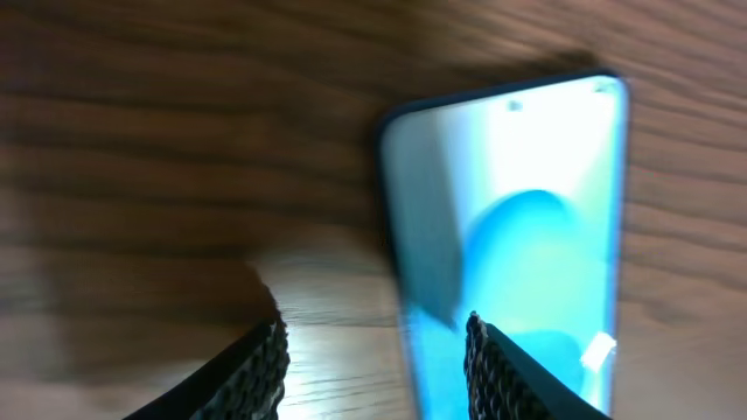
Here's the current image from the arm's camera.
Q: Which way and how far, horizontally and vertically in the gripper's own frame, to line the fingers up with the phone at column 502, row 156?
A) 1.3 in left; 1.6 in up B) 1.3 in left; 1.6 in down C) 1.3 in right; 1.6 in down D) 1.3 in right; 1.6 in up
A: D) 1.3 in right; 1.6 in up
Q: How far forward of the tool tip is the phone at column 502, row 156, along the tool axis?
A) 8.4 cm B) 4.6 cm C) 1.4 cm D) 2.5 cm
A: D) 2.5 cm
